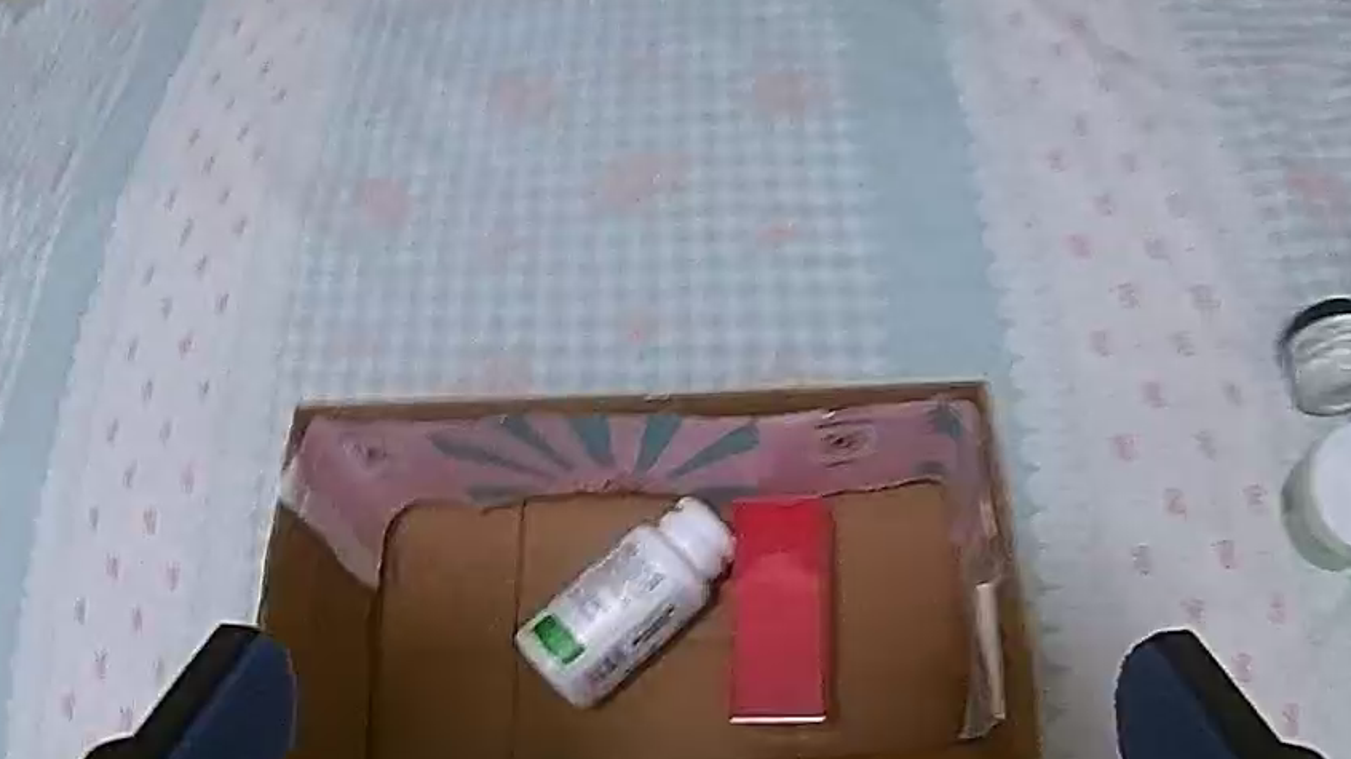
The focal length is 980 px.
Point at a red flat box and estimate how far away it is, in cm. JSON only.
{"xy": [784, 607], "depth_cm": 43.1}
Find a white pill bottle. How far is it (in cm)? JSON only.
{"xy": [628, 604], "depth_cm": 42.6}
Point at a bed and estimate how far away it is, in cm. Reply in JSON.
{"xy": [633, 37], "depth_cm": 63.2}
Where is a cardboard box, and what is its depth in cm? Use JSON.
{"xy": [329, 644], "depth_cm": 41.8}
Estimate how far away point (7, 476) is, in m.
0.54
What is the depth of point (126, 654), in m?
0.48
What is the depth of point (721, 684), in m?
0.44
